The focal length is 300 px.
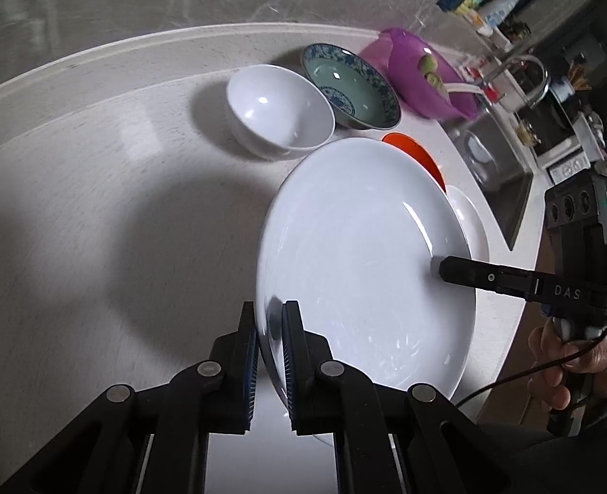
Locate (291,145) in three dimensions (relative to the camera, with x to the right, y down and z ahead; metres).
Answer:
(-0.012, -0.114, 0.318)

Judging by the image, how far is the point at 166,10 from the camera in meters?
0.171

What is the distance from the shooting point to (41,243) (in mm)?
168

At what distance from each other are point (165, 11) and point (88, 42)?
2.82 inches

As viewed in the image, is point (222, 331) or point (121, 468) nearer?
point (121, 468)

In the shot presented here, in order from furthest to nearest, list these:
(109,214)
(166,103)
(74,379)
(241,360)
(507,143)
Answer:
(507,143) > (166,103) > (109,214) > (74,379) > (241,360)

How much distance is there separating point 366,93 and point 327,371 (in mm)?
422

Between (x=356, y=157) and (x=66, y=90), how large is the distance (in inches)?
10.11

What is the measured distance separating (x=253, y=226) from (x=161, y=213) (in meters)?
0.084

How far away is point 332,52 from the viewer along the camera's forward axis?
357mm

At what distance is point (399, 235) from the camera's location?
0.185 m

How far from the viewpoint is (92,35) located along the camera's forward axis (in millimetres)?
145

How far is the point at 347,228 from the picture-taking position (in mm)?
165

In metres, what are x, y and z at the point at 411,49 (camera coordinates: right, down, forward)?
(0.220, -0.373, 0.444)

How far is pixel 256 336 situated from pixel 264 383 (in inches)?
5.66

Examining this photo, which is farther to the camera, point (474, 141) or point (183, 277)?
point (474, 141)

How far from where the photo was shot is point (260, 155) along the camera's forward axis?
293 millimetres

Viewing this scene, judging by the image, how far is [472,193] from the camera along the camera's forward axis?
1.757 ft

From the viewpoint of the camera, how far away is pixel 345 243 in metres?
0.163

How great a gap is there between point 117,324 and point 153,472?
185mm

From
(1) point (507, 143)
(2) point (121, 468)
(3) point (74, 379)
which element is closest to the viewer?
(2) point (121, 468)

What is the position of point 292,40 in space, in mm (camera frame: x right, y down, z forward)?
(-6, -264, 310)
